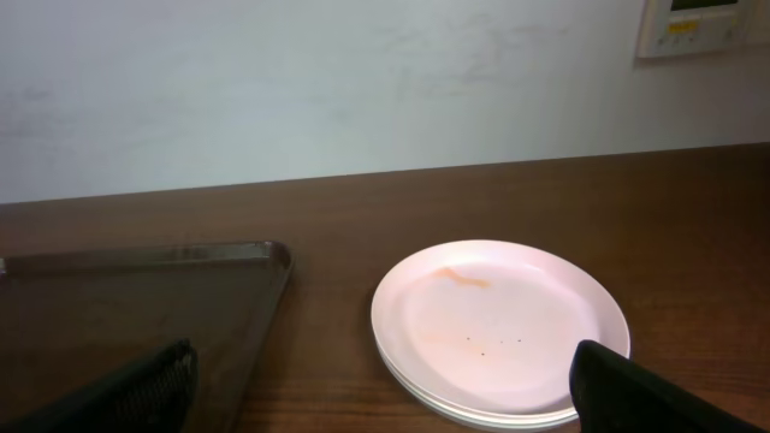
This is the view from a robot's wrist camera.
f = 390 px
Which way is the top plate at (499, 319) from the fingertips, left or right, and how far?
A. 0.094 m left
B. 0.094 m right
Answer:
B. 0.094 m right
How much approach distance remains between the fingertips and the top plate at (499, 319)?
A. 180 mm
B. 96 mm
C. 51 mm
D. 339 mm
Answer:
A. 180 mm
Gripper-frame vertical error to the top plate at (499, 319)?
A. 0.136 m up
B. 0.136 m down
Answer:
B. 0.136 m down
